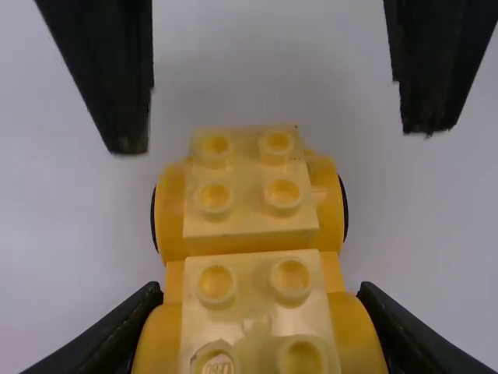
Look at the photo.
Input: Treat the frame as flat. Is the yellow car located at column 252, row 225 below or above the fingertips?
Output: Above.
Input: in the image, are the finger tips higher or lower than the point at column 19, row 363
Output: Higher.
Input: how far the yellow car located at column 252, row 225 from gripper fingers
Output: Roughly 3.1 centimeters.
